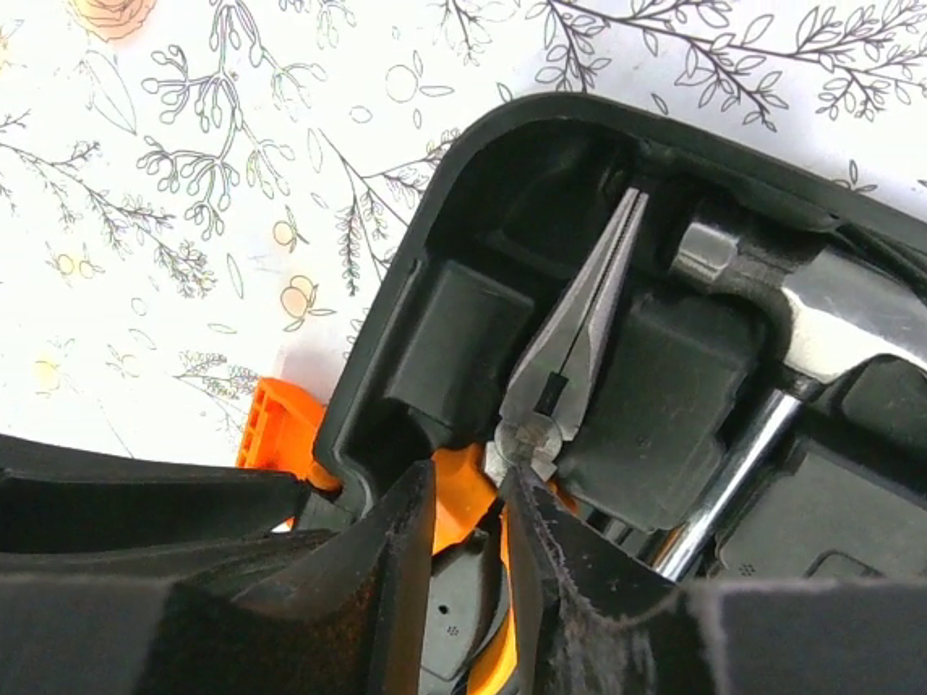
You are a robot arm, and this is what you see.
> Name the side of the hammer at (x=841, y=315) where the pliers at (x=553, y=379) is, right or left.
left
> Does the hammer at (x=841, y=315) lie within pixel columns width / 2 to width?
yes
